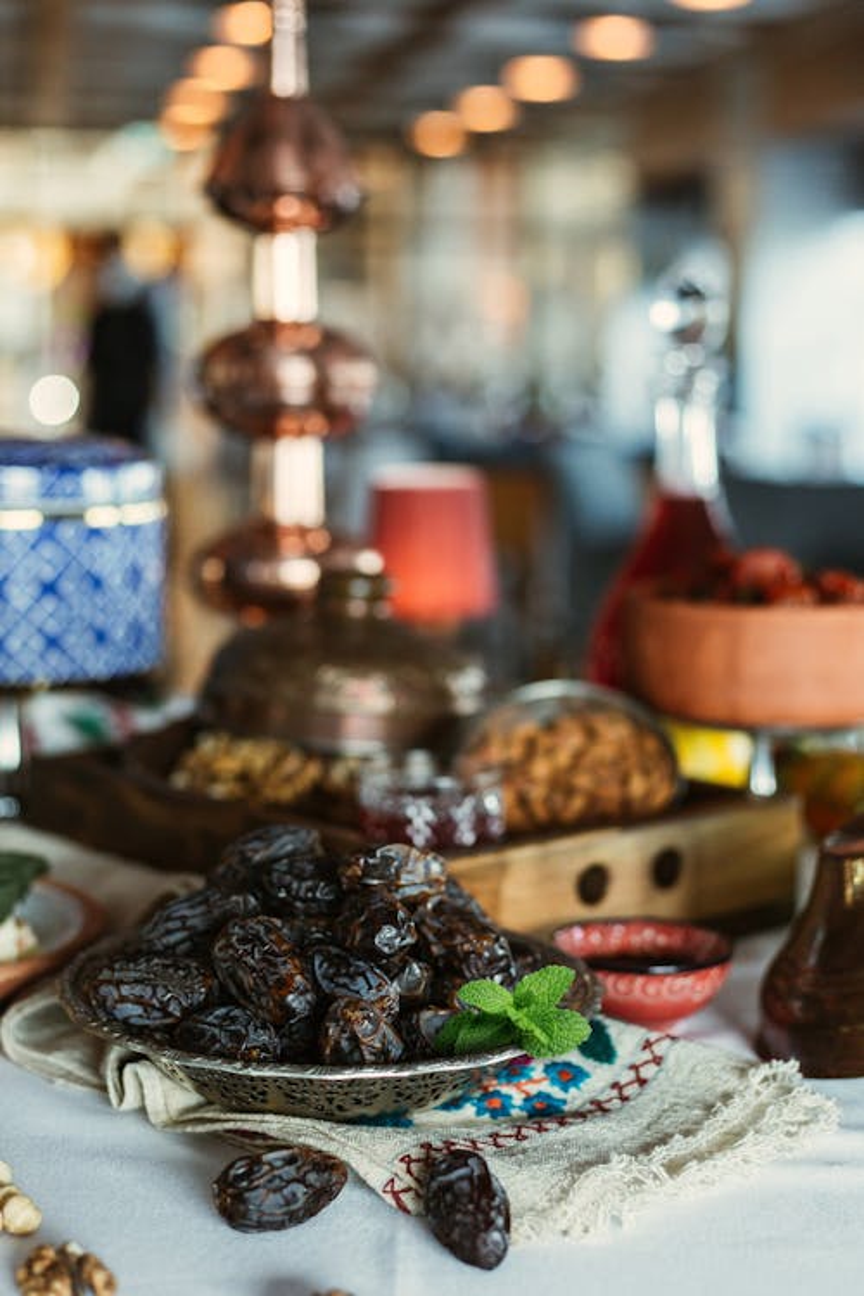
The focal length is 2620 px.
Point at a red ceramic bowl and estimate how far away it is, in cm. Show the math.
Position in the image: (650, 966)
Opposite edges: (559, 947), (723, 980)
Span in the image = sqrt((723 - 559)^2 + (980 - 947)^2) = 167 px
Actual span: about 7.3 cm
Distance = focal length * actual span / span in the image = 2620 * 7.3 / 167 = 114.5 cm
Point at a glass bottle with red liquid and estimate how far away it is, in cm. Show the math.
Position in the image: (678, 458)
Opposite edges: (622, 686), (712, 254)
Span in the image = sqrt((712 - 622)^2 + (686 - 254)^2) = 441 px
Actual span: about 26.5 cm
Distance = focal length * actual span / span in the image = 2620 * 26.5 / 441 = 157.4 cm
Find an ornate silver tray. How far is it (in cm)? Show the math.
Position in the image: (308, 1079)
Opposite edges: (69, 1016), (593, 1011)
Span in the image = sqrt((593 - 69)^2 + (1016 - 1011)^2) = 524 px
Actual span: about 20.1 cm
Distance = focal length * actual span / span in the image = 2620 * 20.1 / 524 = 100.5 cm
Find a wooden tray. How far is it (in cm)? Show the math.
Position in the image: (508, 880)
Opposite edges: (31, 797), (792, 880)
Span in the image = sqrt((792 - 31)^2 + (880 - 797)^2) = 766 px
Actual span: about 38.5 cm
Distance = focal length * actual span / span in the image = 2620 * 38.5 / 766 = 131.7 cm
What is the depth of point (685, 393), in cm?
155.1
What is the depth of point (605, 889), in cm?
127.7
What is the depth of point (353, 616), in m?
1.397
